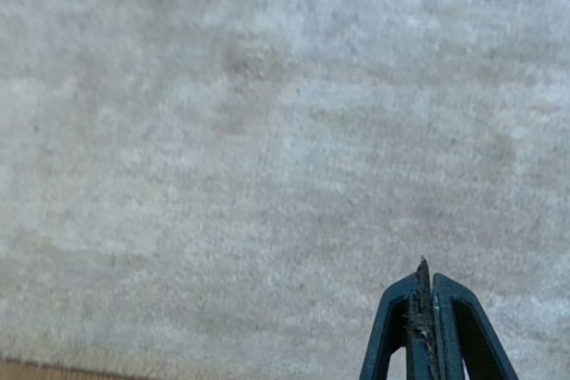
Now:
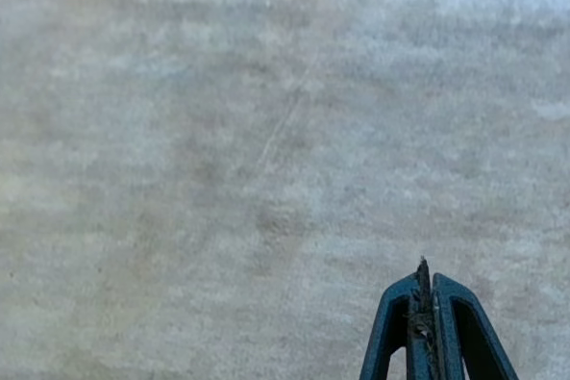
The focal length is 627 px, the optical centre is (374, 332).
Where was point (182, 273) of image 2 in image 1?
[136, 132]
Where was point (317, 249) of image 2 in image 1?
[300, 98]
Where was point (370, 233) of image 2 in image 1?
[365, 76]
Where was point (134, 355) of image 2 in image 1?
[89, 235]
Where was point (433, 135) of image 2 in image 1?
out of view
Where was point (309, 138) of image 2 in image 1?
out of view
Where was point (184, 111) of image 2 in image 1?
out of view
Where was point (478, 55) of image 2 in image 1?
out of view
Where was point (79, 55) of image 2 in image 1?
out of view
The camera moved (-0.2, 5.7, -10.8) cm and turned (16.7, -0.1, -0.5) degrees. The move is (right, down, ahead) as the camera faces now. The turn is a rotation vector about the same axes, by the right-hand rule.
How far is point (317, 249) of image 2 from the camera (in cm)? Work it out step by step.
In image 1: (300, 98)
Lens distortion: small
With the camera's turn undone = (300, 98) rotated by (-16.7, 0.1, 0.5) degrees = (307, 290)
Shift in y = 290 - 249 = 41 px
Pixels from centre = 290 - 332 = -42 px
Depth = (focal length * move down - pixels from centre * move ahead) / shift = (627 * 5.7 - (-42) * (-10.8)) / 41 = (3573.9 - 453.6) / 41 = 3120.3 / 41 = 76.1 cm
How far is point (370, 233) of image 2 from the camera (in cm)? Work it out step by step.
In image 1: (365, 76)
Lens distortion: small
With the camera's turn undone = (365, 76) rotated by (-16.7, 0.1, 0.5) degrees = (368, 271)
Shift in y = 271 - 233 = 38 px
Pixels from centre = 271 - 332 = -61 px
Depth = (focal length * move down - pixels from centre * move ahead) / shift = (627 * 5.7 - (-61) * (-10.8)) / 38 = (3573.9 - 658.8) / 38 = 2915.1 / 38 = 76.7 cm
